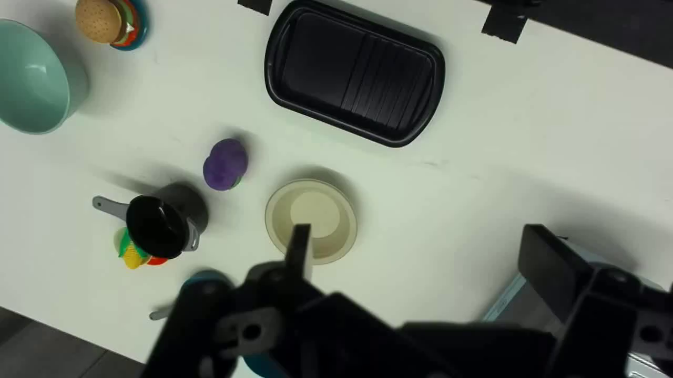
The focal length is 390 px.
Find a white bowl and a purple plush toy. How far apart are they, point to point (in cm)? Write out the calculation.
White bowl: pixel (318, 212), depth ≈ 66.7 cm
Purple plush toy: pixel (226, 164), depth ≈ 59.1 cm
Gap across the image ≈ 15.8 cm
Depth gap = 66.7 - 59.1 = 7.6 cm
Total distance = √(gap across the image² + depth gap²) = √(15.8² + 7.6²) = 17.5 cm
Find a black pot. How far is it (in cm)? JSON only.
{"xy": [165, 223], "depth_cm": 66.3}
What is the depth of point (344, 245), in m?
0.647
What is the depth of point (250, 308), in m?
0.112
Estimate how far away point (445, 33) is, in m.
0.531
